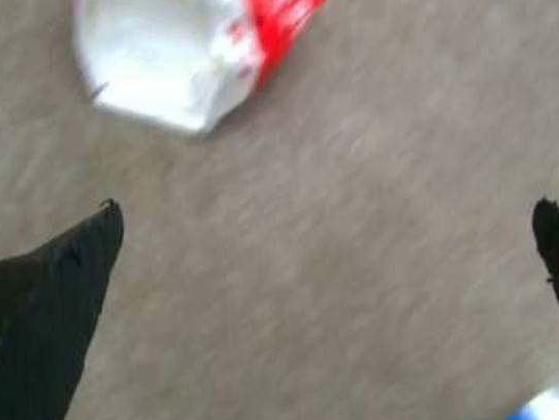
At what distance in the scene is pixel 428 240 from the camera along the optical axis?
27.3 centimetres

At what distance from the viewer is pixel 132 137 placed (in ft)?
0.912

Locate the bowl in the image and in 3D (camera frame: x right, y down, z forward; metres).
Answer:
(184,25), at (-0.050, -0.073, 0.271)

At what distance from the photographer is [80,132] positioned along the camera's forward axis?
0.275 metres

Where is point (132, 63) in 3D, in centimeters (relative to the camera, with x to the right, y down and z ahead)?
(-8.3, -6.2, 28.8)

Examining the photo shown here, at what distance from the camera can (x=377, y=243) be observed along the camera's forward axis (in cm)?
26.8

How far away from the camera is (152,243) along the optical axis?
25.1 centimetres

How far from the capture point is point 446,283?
263mm

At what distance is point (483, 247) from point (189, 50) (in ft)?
0.589

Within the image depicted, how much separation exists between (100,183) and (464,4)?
0.275m

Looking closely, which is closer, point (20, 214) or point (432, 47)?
point (20, 214)

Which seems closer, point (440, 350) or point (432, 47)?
point (440, 350)

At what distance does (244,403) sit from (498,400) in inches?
4.73

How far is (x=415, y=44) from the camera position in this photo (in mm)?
345

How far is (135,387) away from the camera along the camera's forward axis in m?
0.219

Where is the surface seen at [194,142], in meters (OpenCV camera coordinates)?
(-0.047, -0.028, 0.282)

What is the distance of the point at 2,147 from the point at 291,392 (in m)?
0.175
